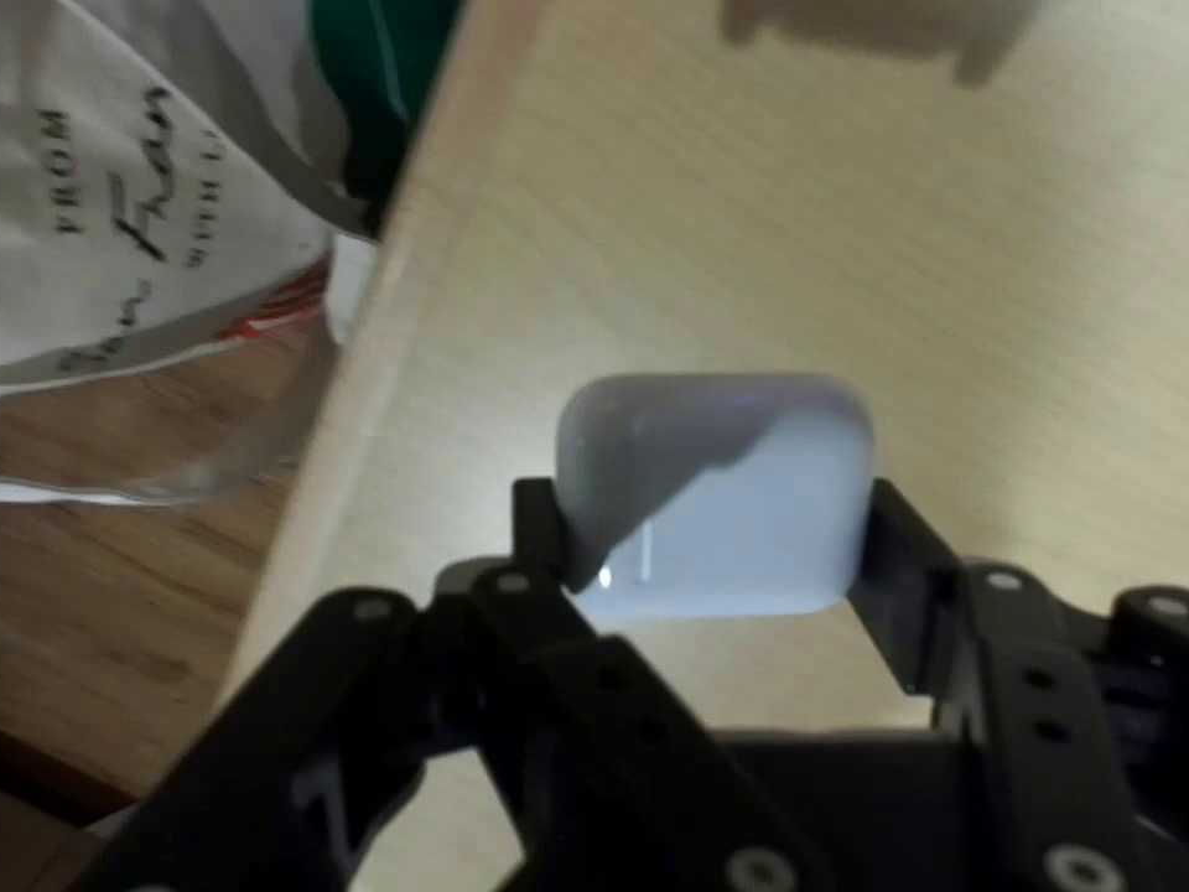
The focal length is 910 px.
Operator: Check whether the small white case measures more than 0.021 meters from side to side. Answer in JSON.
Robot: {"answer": true}
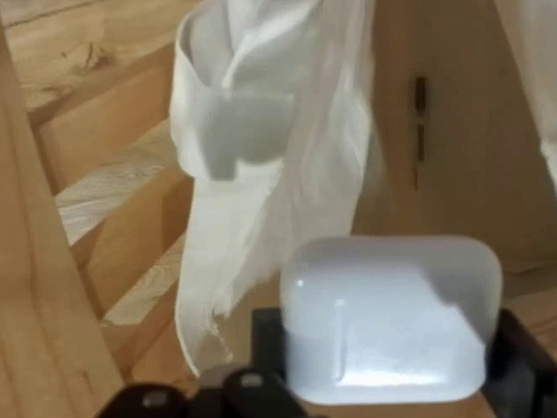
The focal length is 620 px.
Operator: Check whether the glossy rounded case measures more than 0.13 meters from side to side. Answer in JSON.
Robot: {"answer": false}
